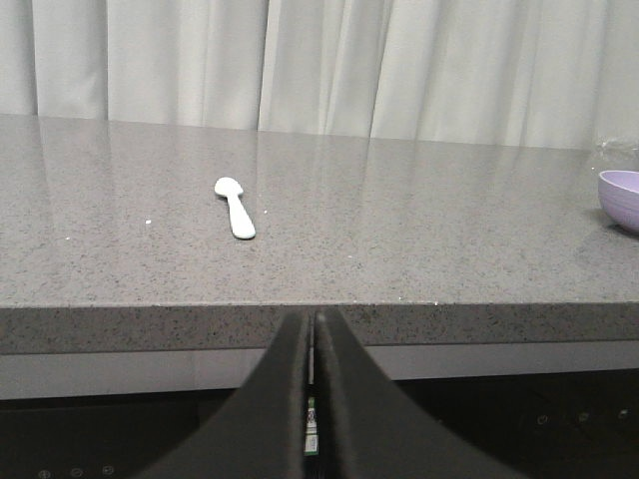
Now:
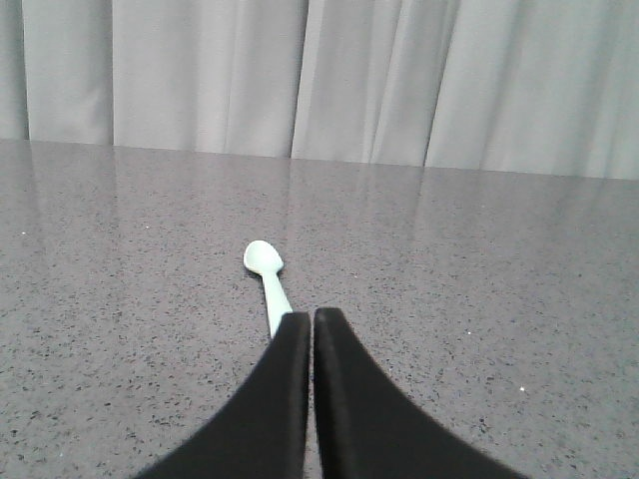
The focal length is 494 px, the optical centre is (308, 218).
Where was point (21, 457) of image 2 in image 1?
[78, 271]
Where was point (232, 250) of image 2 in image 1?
[206, 186]
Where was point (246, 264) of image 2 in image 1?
[216, 191]
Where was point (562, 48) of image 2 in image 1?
[479, 39]
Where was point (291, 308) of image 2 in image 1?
[246, 212]
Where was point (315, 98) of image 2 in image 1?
[276, 80]
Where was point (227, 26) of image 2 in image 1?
[202, 21]
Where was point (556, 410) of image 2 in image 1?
[410, 261]
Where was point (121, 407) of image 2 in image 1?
[135, 254]
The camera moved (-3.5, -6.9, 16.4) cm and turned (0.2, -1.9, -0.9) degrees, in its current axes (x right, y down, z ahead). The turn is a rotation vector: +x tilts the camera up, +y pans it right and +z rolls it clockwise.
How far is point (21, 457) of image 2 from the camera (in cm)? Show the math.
Same point in image 1: (78, 271)
Lens distortion: small
Corrected for the turn = (78, 271) rotated by (-0.2, 1.9, 0.9) degrees = (97, 269)
Shift in y = 269 - 457 = -188 px
Pixels from centre = 269 - 218 = 51 px
Depth = (focal length * move down - pixels from centre * move ahead) / shift = (494 * (-6.9) - 51 * 16.4) / (-188) = (-3408.6 - 836.4) / (-188) = -4245 / (-188) = 22.6 cm
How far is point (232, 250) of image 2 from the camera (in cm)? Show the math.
Same point in image 1: (206, 186)
Lens distortion: small
Corrected for the turn = (206, 186) rotated by (-0.2, 1.9, 0.9) degrees = (223, 186)
Shift in y = 186 - 250 = -64 px
Pixels from centre = 186 - 218 = -32 px
Depth = (focal length * move down - pixels from centre * move ahead) / shift = (494 * (-6.9) - (-32) * 16.4) / (-64) = (-3408.6 - (-524.8)) / (-64) = -2883.8 / (-64) = 45.1 cm
